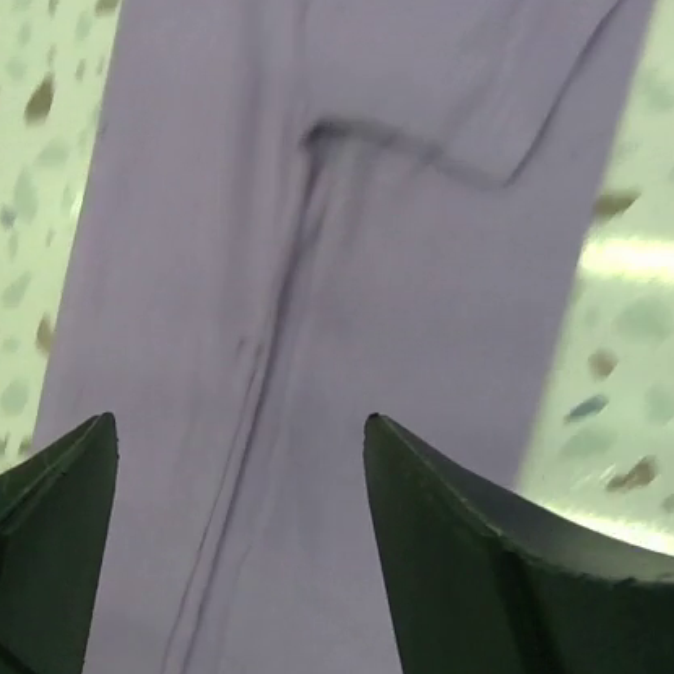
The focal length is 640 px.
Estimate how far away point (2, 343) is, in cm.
35.1
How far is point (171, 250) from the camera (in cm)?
31.4
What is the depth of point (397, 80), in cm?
27.7
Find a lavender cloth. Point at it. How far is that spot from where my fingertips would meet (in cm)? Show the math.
Where the fingertips would meet: pixel (239, 431), depth ≈ 14.9 cm
Lavender cloth: pixel (273, 288), depth ≈ 30.0 cm
Ahead = object depth - fingertip depth = 30.0 - 14.9 = 15.1 cm
Right of the fingertips ≈ 1.5 cm
Down from the fingertips ≈ -4.9 cm
Distance = sqrt(ahead^2 + right^2 + down^2) = sqrt(15.1^2 + 1.5^2 + (-4.9)^2) = 15.9 cm
